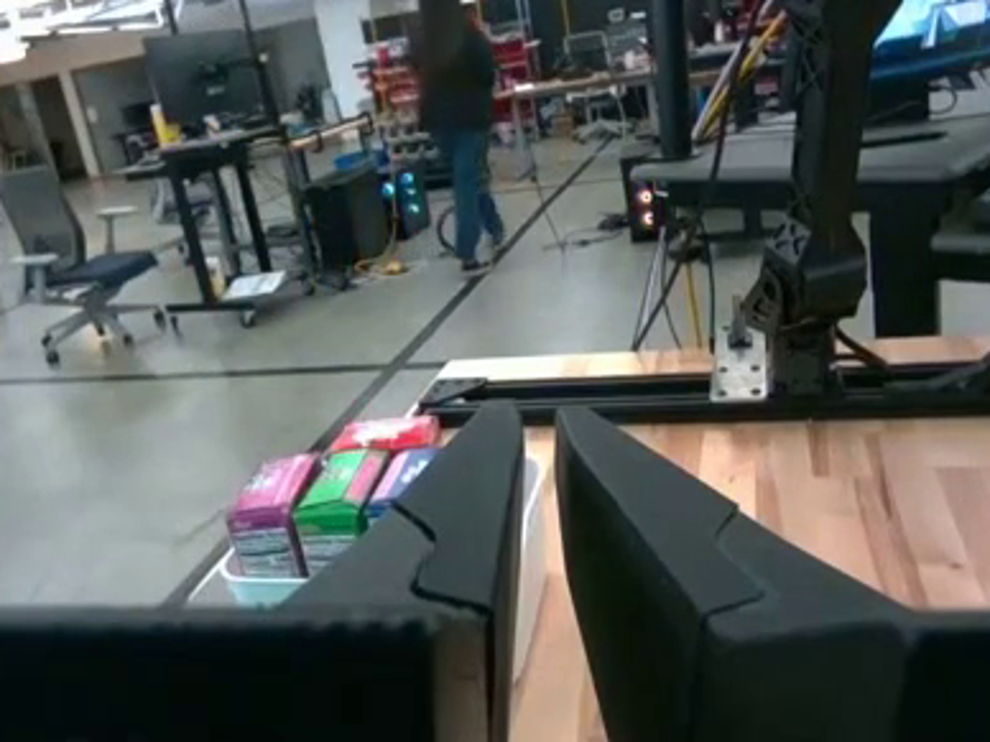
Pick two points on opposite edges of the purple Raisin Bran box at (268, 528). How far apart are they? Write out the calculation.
True size ~ 7.0 cm
Edges: (263, 577), (276, 461)
Size in pixels = sqrt((276 - 263)**2 + (577 - 461)**2) = 117 px
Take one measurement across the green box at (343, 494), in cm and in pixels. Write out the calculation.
True size ~ 7.2 cm
Edges: (305, 560), (369, 452)
Size in pixels = sqrt((369 - 305)**2 + (560 - 452)**2) = 126 px
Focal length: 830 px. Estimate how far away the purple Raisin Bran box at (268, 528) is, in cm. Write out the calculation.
Depth = focal length * true size / size in pixels = 830 * 7.0 / 117 = 49.7 cm
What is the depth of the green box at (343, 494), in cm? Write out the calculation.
Depth = focal length * true size / size in pixels = 830 * 7.2 / 126 = 47.4 cm
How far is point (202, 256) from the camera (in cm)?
354.3
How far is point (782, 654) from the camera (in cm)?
4.8
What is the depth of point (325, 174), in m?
3.704
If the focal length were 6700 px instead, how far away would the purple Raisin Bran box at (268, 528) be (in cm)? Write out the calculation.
Depth = focal length * true size / size in pixels = 6700 * 7.0 / 117 = 400.9 cm
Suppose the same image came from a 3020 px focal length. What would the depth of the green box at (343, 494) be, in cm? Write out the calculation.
Depth = focal length * true size / size in pixels = 3020 * 7.2 / 126 = 172.6 cm
